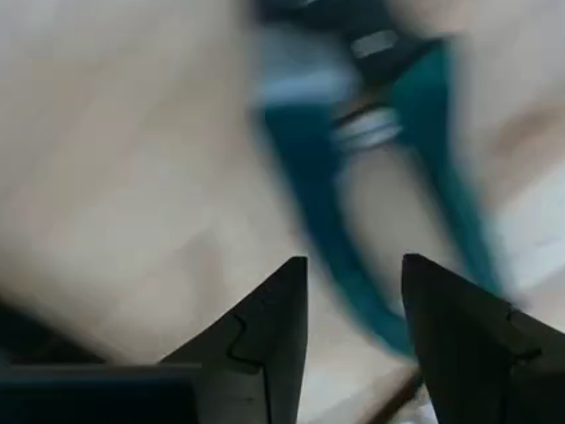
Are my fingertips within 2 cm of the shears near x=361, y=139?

No

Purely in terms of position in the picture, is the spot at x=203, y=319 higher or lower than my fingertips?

Lower

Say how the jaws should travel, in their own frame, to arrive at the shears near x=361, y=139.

0.2 cm right, 3.2 cm up, 0.9 cm forward

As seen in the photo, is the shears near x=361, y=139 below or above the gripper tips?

Above

